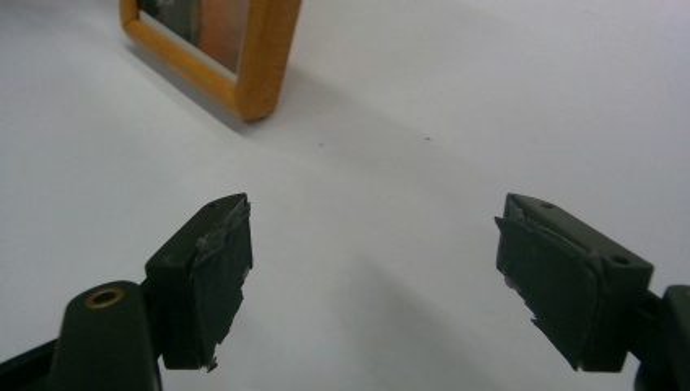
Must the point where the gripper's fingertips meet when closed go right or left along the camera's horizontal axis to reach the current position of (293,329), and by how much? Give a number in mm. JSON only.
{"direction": "left", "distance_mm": 28}

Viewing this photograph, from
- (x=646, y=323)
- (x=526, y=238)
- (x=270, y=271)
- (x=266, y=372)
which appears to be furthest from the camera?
(x=270, y=271)

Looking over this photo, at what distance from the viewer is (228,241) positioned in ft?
0.27

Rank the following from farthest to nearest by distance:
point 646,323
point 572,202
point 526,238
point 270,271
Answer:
point 572,202 → point 270,271 → point 526,238 → point 646,323

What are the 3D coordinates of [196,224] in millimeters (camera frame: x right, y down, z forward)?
(-33, 6, 79)

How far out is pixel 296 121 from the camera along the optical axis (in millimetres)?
192

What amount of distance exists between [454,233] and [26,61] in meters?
0.27

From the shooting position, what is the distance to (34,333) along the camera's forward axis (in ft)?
0.42

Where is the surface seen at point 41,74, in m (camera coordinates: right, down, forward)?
(-0.178, -0.071, 0.207)

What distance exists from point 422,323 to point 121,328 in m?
0.10

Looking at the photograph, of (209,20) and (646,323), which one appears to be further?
(209,20)

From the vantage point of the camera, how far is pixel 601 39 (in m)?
0.25

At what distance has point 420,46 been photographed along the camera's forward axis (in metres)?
0.24

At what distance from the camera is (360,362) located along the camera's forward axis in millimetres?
125

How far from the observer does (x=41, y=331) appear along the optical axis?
0.420 feet

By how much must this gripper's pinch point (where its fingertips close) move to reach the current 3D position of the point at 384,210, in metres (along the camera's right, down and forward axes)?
(0.010, 0.001, 0.049)

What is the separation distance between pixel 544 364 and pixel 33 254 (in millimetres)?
204

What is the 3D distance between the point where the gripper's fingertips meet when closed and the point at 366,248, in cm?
4.2

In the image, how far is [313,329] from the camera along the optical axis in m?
0.13

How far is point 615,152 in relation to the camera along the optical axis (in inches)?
7.36

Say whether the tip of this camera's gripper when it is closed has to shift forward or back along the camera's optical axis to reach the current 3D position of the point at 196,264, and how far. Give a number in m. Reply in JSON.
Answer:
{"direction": "back", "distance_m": 0.046}

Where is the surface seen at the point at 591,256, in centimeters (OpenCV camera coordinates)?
(4.7, 1.2, 6.7)

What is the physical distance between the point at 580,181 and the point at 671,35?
0.595 feet

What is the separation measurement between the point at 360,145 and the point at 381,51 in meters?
0.09

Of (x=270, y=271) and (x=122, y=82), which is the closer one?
(x=270, y=271)

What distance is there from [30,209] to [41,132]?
49 millimetres

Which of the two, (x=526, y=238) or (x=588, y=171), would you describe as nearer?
(x=526, y=238)
